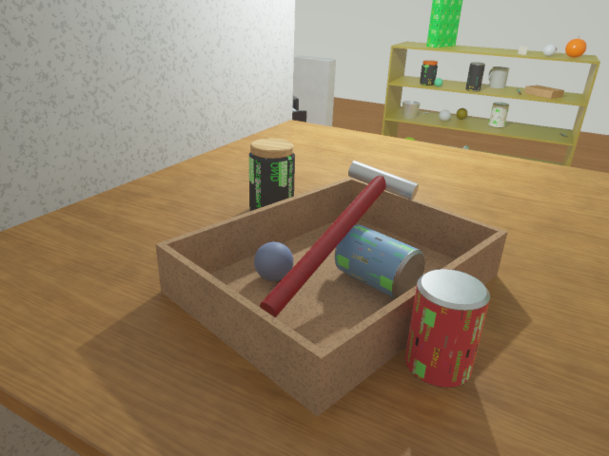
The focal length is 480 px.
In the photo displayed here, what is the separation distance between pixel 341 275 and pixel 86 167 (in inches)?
21.86

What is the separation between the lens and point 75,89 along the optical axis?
0.870 metres

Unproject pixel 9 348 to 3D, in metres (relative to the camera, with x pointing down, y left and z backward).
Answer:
(0.139, 0.339, -0.555)

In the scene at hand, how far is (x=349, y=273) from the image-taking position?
68.8 centimetres

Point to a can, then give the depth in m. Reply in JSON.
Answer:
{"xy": [380, 260], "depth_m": 0.642}

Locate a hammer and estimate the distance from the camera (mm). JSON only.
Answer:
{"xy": [337, 232], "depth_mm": 657}

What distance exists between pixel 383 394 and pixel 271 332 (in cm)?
13.6

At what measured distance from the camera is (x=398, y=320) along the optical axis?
21.24 inches

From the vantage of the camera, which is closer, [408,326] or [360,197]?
[408,326]

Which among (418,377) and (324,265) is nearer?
(418,377)

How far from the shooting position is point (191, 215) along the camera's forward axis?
35.22 inches

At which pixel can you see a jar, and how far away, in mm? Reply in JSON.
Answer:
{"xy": [270, 172], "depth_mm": 843}

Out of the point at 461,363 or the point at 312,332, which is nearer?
the point at 461,363

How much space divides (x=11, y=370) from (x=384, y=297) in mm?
457

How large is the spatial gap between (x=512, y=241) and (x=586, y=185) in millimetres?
413

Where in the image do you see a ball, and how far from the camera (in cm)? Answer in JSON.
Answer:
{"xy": [273, 261], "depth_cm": 66.2}

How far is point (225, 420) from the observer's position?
1.550 feet

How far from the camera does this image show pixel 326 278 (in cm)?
70.7

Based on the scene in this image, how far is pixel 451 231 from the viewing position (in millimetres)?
762

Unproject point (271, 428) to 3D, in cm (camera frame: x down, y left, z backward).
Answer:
(19.5, 3.2, -46.5)

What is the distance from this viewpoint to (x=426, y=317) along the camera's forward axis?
1.620 ft
